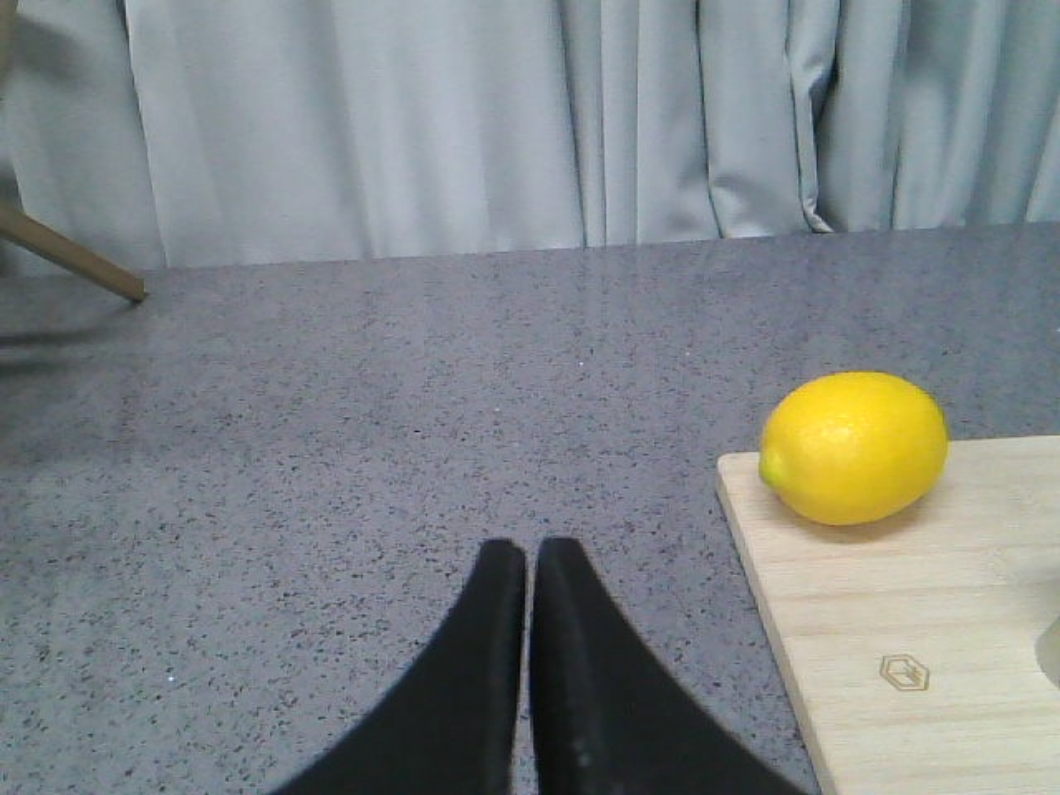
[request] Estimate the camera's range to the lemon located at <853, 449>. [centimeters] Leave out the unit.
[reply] 34.1
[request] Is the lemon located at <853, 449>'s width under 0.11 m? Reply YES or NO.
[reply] YES
